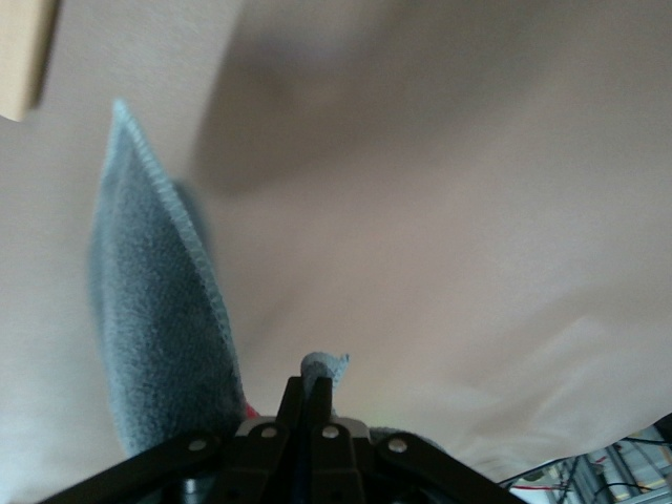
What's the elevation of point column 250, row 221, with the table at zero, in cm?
approx. 0.0 cm
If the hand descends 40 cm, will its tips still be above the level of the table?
nope
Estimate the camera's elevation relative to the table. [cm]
approx. 27.8 cm
